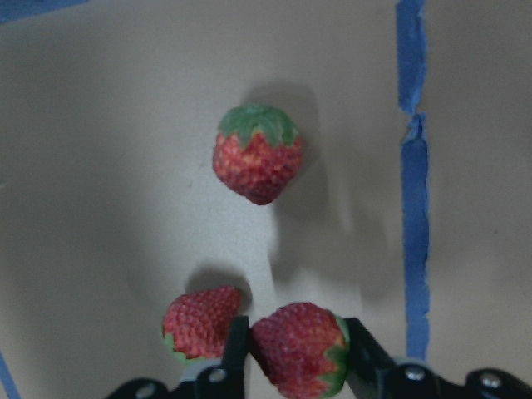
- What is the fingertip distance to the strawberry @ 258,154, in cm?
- 8.3 centimetres.
